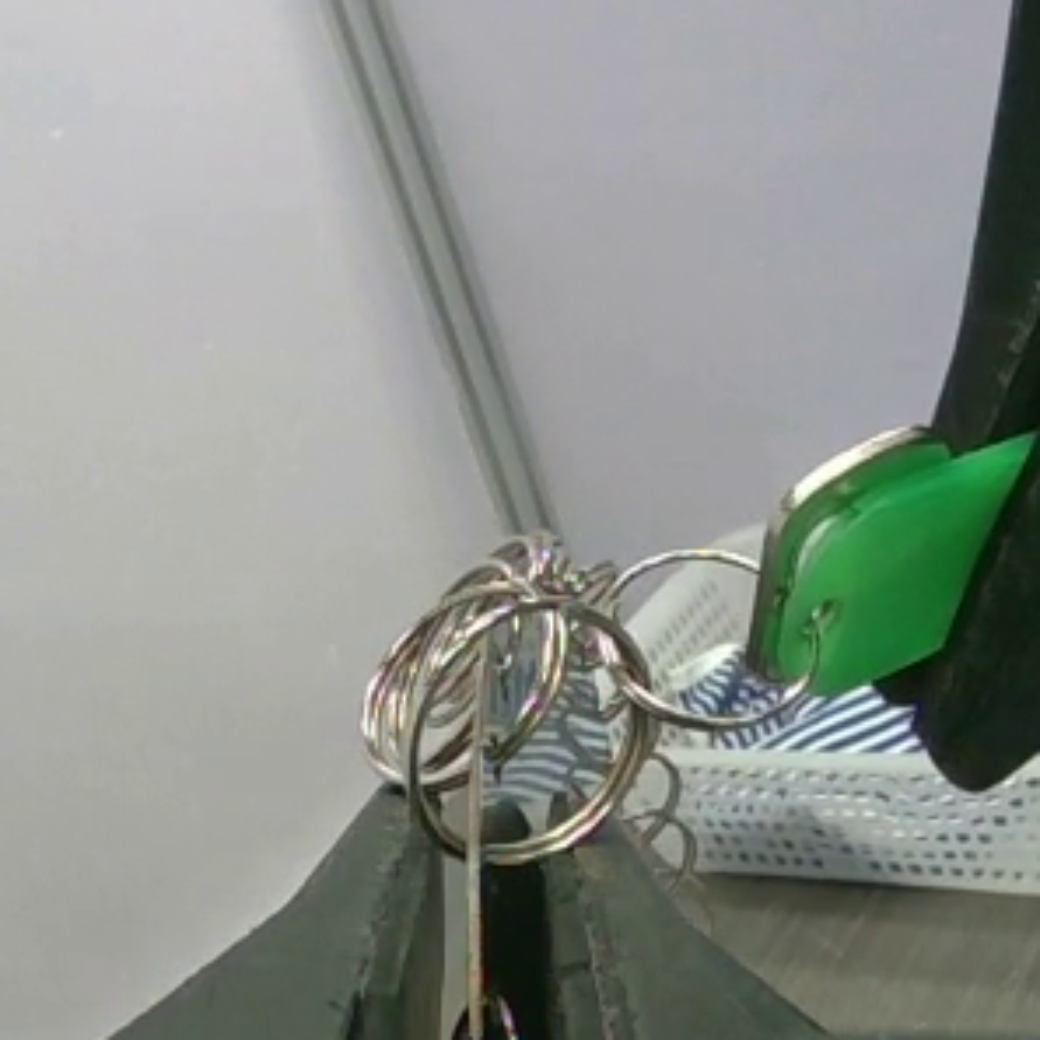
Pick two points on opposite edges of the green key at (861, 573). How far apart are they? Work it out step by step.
Actual size ~ 2.4 cm
Edge pixels: (812, 687), (925, 431)
Size in pixels = sqrt((925 - 812)**2 + (687 - 431)**2) = 280 px
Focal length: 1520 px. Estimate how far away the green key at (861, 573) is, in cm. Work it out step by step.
Distance from the camera = focal length * actual size / size in pixels = 1520 * 2.4 / 280 = 13.0 cm
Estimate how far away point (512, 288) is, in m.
1.003
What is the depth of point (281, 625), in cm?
93.0
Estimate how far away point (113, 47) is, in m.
0.823
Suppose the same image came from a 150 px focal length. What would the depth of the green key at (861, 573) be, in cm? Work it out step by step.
Distance from the camera = focal length * actual size / size in pixels = 150 * 2.4 / 280 = 1.3 cm
